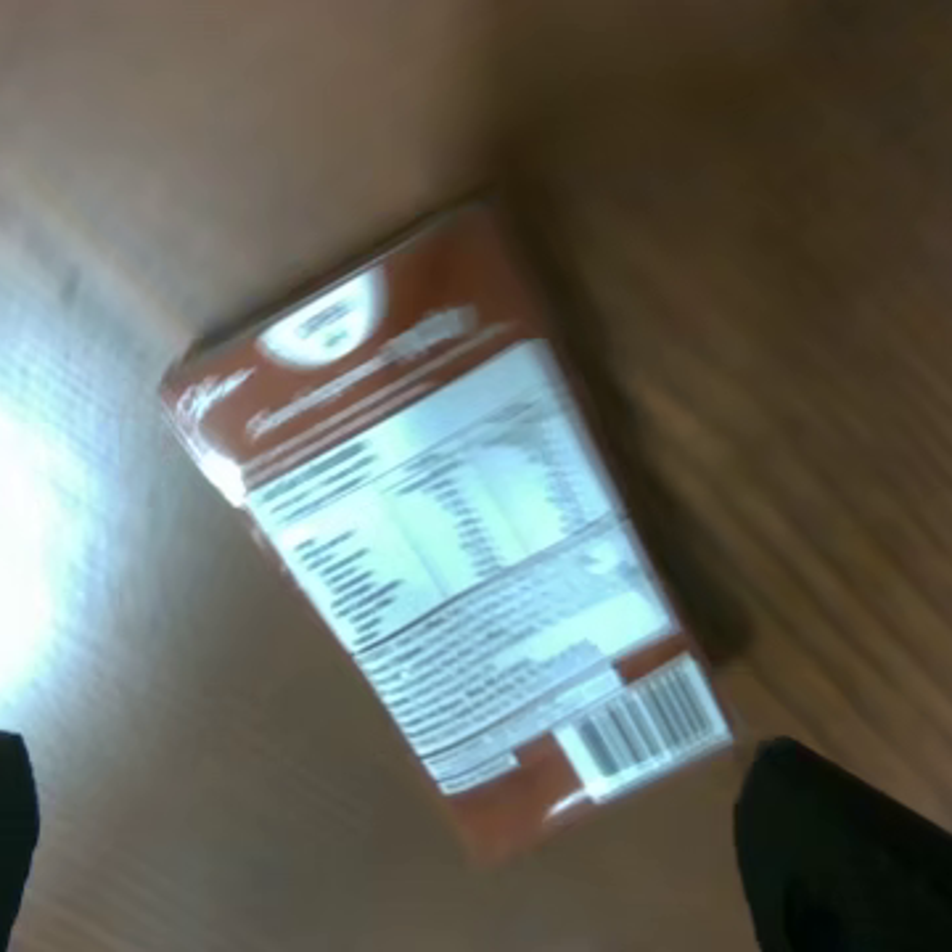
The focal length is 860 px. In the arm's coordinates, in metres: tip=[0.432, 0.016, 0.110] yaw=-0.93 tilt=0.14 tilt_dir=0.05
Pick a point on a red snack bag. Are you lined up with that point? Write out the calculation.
Red snack bag: at (382, 424)
Going straight down, the gripper lands at: (343, 487)
Offset right in the image ≈ 0.008 m
Offset up in the image ≈ 0.014 m
Image right, in the arm's axes = (cos(yaw), sin(yaw)) = (cos(-0.93), sin(-0.93)) = (0.598, -0.802)
Image up, in the arm's axes = (-sin(yaw), cos(yaw)) = (0.802, 0.598)
Move = offset right * image right + offset up * image up = 0.008 * (0.598, -0.802) + 0.014 * (0.802, 0.598) = (0.016, 0.002) m
New position = tip + move = (0.432, 0.016) + (0.016, 0.002) = (0.448, 0.018) m
Distance to move = sqrt(0.016^2 + 0.002^2) = 0.016 m
Lined up (within 0.02 m)? 0.016 < 0.02, so yes
